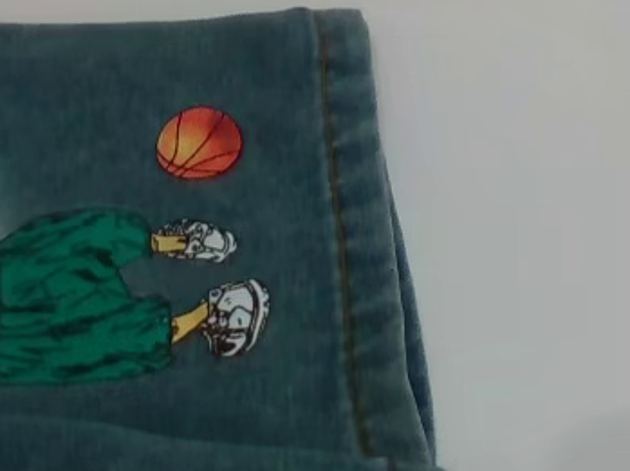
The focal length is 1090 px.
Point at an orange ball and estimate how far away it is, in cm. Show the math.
Pixel: (201, 139)
Endpoints: (157, 143), (240, 143)
Apparent span = 240 - 157 = 83 px
Physical span ≈ 2.6 cm
Distance from the camera = focal length × physical span / apparent span = 1090 × 2.6 / 83 = 34.1 cm
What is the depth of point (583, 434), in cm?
29.0
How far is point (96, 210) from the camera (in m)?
0.33
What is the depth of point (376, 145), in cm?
32.8
